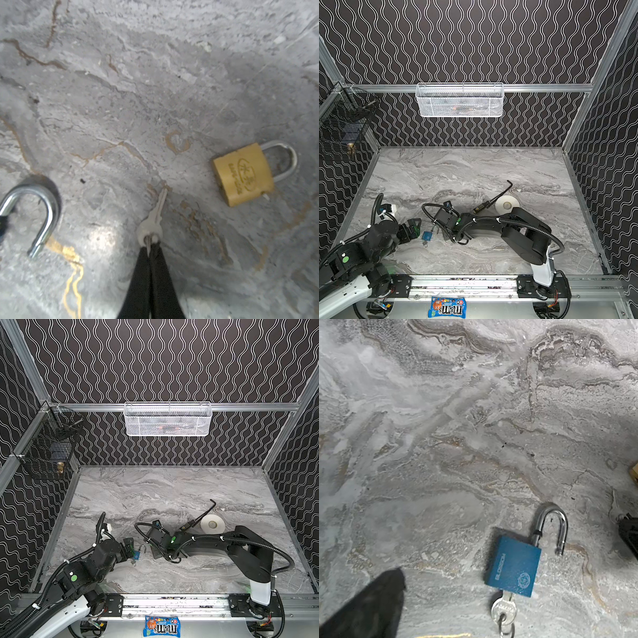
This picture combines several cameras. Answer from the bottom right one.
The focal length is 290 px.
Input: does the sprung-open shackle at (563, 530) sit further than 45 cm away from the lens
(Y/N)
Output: N.
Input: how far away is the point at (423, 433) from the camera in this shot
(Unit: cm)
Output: I'd estimate 25.2 cm.
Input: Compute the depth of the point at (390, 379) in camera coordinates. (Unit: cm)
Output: The camera is 25.4 cm from the point at (390, 379).
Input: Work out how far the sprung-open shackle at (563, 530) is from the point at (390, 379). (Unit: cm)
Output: Best guess: 19.3 cm.
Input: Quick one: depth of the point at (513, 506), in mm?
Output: 256 mm, roughly.
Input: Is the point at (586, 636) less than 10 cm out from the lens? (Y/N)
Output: N.
